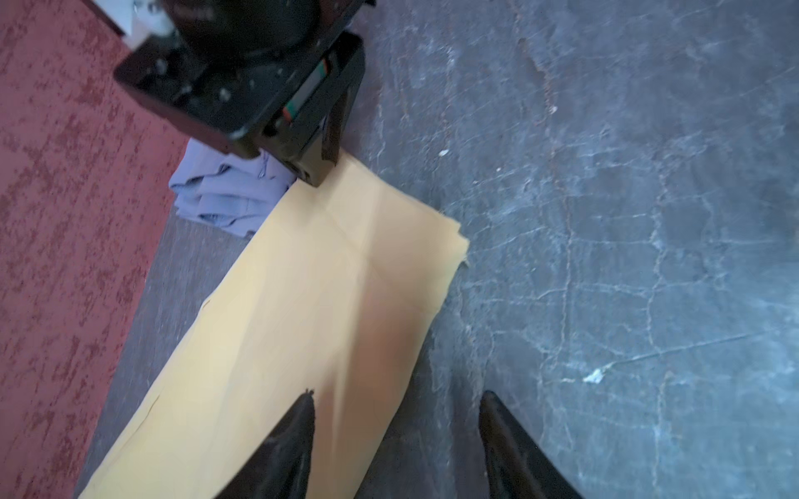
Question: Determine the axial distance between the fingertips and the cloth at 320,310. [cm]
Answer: 8.9 cm

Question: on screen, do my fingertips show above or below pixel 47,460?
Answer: above

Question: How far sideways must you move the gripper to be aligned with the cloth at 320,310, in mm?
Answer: 51 mm to the left

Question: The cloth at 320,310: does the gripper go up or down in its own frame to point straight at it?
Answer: down

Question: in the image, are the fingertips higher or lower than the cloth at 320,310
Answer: lower

